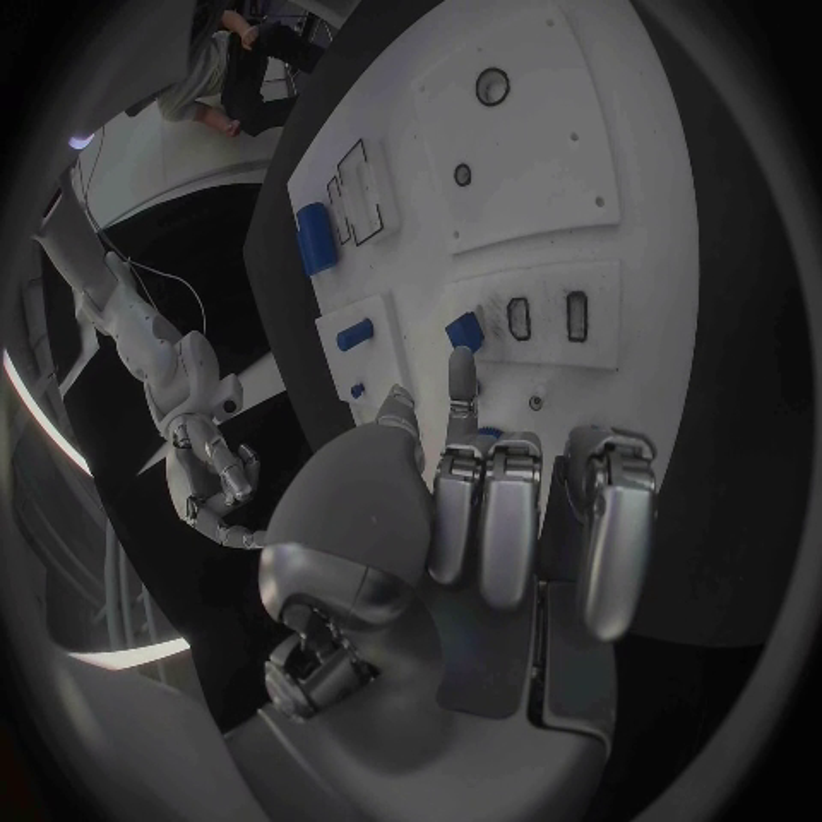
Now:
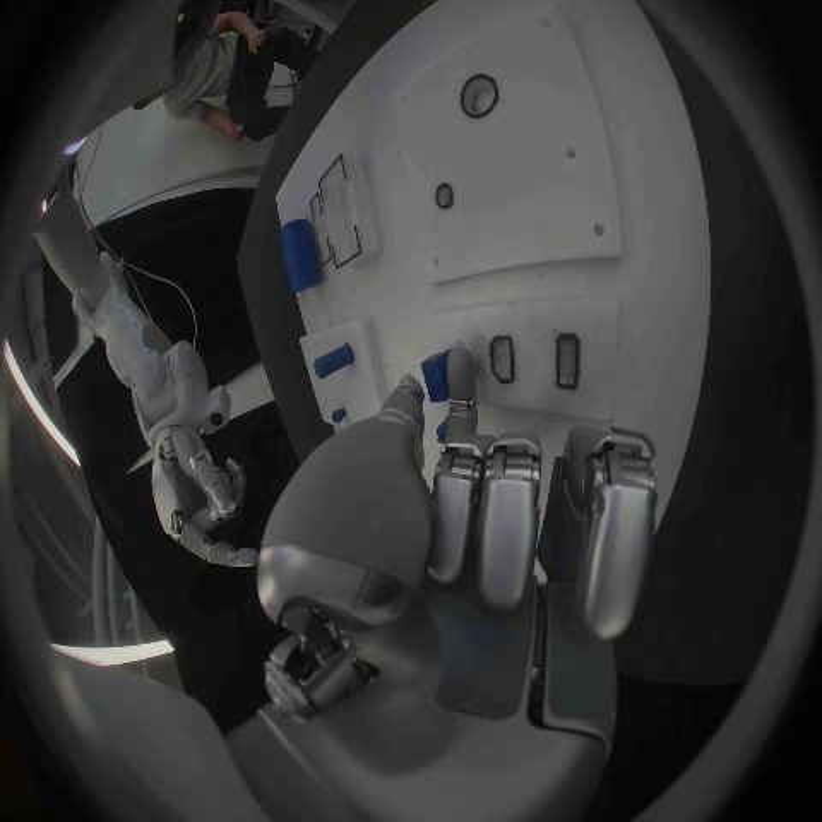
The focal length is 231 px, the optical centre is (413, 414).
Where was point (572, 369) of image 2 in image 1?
[582, 323]
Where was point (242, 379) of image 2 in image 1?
[252, 370]
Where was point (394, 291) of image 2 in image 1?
[414, 265]
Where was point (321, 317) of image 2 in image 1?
[337, 297]
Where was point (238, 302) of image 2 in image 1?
[243, 297]
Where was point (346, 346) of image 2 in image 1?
[366, 321]
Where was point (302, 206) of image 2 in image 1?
[317, 190]
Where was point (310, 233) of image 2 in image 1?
[326, 216]
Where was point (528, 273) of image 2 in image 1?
[539, 241]
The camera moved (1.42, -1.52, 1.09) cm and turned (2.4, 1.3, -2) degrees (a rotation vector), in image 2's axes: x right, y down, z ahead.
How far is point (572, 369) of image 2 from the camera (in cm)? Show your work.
In image 1: (582, 323)
Lens distortion: too large to triangulate
Depth by eye ≈ 9.9 cm
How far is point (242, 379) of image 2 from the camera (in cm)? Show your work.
In image 1: (252, 370)
Lens distortion: too large to triangulate
Depth by eye ≈ 125.2 cm
